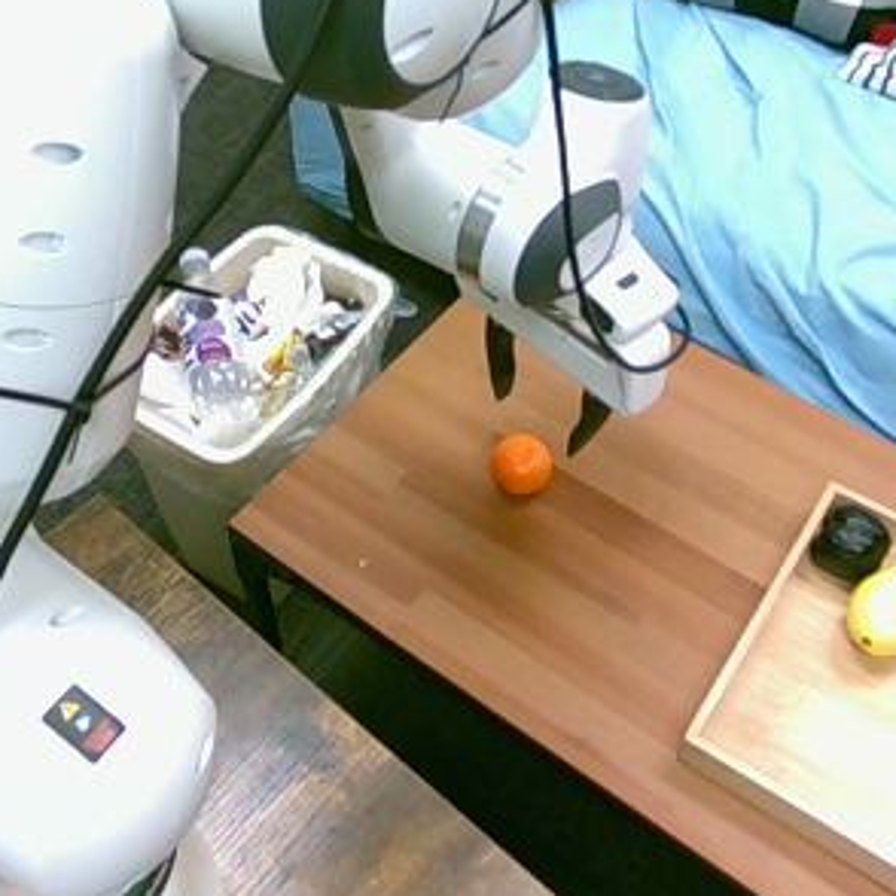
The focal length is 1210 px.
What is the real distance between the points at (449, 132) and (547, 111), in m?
0.067
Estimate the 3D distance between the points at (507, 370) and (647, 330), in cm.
18.0
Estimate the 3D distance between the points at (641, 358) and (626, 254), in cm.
7.8
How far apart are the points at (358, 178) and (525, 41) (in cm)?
25.0
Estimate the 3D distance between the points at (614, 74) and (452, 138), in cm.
12.1
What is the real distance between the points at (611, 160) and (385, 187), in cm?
15.3
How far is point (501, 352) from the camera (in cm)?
104.1
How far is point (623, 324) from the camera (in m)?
0.872
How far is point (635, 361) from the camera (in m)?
0.892
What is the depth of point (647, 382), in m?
0.913
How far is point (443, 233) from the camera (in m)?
0.804
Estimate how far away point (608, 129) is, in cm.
80.3
